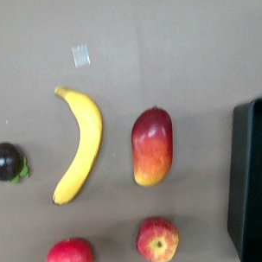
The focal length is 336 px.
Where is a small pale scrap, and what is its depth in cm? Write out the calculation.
Position in the image: (80, 55)
Endpoints: (78, 45), (83, 66)
Apparent span = sqrt((83 - 78)**2 + (66 - 45)**2) = 22 px
Physical span ~ 3.4 cm
Depth = focal length * physical span / apparent span = 336 * 3.4 / 22 = 51.9 cm
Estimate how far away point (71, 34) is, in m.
0.526
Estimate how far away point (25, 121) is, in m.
0.553
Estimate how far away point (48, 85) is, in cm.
54.1
